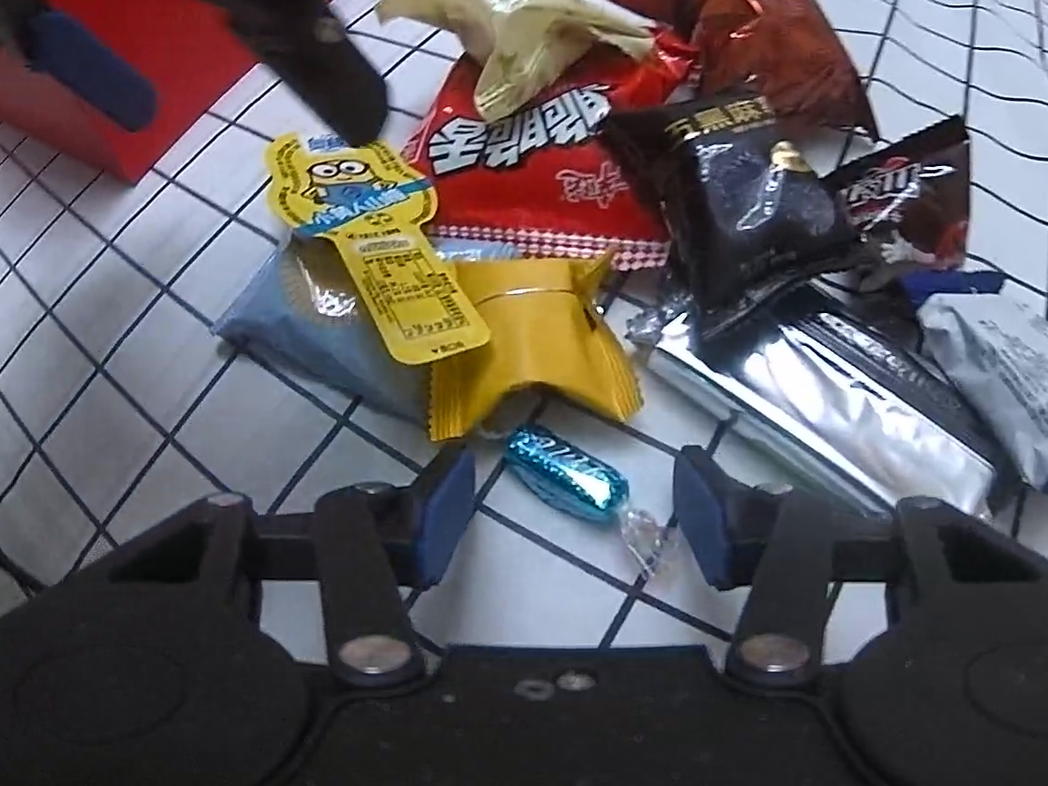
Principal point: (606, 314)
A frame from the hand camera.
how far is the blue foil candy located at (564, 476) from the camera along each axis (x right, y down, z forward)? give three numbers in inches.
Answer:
[-0.2, 1.7, 6.4]
